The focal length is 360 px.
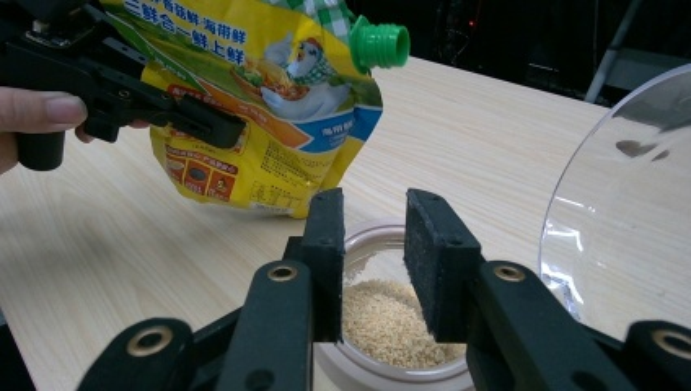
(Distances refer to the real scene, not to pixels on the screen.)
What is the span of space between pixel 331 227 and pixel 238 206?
0.204 metres

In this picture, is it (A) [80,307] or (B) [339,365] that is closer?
(B) [339,365]

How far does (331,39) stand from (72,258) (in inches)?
10.03

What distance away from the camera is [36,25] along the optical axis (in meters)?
0.172

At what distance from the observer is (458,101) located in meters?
0.474

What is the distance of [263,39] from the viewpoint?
7.24 inches

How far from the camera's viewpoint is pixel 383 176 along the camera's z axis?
0.346 meters

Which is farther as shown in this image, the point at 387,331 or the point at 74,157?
the point at 74,157

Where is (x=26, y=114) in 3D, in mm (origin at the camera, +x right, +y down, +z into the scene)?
(-156, -40, 173)

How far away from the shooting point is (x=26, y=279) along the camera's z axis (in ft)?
0.836

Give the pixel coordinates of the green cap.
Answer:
(378,43)

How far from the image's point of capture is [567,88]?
1783mm

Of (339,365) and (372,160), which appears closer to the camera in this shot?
(339,365)

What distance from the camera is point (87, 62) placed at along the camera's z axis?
185mm

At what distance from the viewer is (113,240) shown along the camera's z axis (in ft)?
0.931

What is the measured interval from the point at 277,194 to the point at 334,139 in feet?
0.220

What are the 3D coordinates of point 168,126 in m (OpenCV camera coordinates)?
(-0.118, -0.046, 0.236)

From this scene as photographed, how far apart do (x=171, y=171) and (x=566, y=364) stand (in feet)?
0.879
